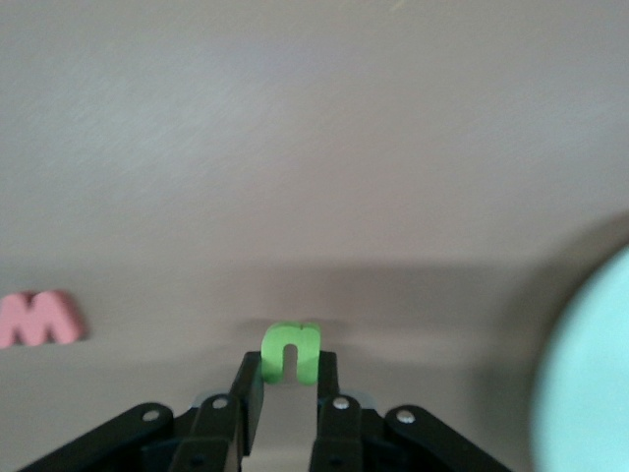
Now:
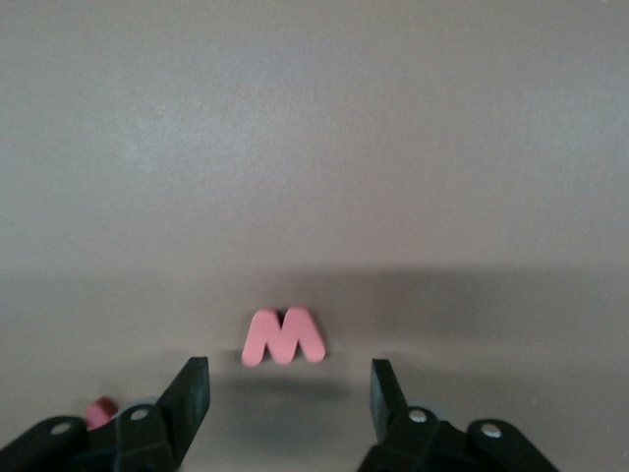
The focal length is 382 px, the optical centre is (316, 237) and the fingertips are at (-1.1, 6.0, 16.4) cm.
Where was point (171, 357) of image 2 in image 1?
out of view
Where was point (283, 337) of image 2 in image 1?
[31, 320]
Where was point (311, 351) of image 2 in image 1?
[61, 335]
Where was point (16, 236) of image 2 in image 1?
out of view
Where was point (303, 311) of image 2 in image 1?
[52, 295]
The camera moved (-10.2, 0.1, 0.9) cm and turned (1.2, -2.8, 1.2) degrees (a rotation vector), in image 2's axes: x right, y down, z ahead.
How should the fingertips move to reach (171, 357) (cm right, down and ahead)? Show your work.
Match in image 1: out of view, so can't triangulate
Depth ≈ 17.5 cm
Right of the camera = (x − centre x) × depth ÷ focal length = (171 − 316) × 17.5 ÷ 382 = -6.6 cm
Down from the camera = (y − centre y) × depth ÷ focal length = (357 − 237) × 17.5 ÷ 382 = 5.5 cm
Offset = (right, down, depth) − fingertips = (-6.6, 5.5, 17.5) − (-1.1, 6.0, 16.4) = (-5.5, -0.5, 1.1) cm
Between the fingers? no
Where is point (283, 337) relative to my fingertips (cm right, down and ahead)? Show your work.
Match in image 1: (31, 320)
Lens distortion: small
Corrected for the turn = (31, 320) rotated by (-1.2, 2.8, -1.2) degrees = (60, 331)
Disparity in x = 60 − 283 = -223 px
Pixels from centre = 60 − 316 = -256 px
Depth = (focal length × move right − pixels from centre × move ahead) ÷ disparity = (382 × (-10.2) − (-256) × 0.9) ÷ (-223) = (-3896.4 − (-230.4)) ÷ (-223) = -3666 ÷ (-223) = 16.4 cm
Right of the camera = (x − centre x) × depth ÷ focal length = (283 − 316) × 16.4 ÷ 382 = -1.4 cm
Down from the camera = (y − centre y) × depth ÷ focal length = (337 − 237) × 16.4 ÷ 382 = 4.3 cm
Offset = (right, down, depth) − fingertips = (-1.4, 4.3, 16.4) − (-1.1, 6.0, 16.4) = (-0.3, -1.7, 0.0) cm
Between the fingers? maybe
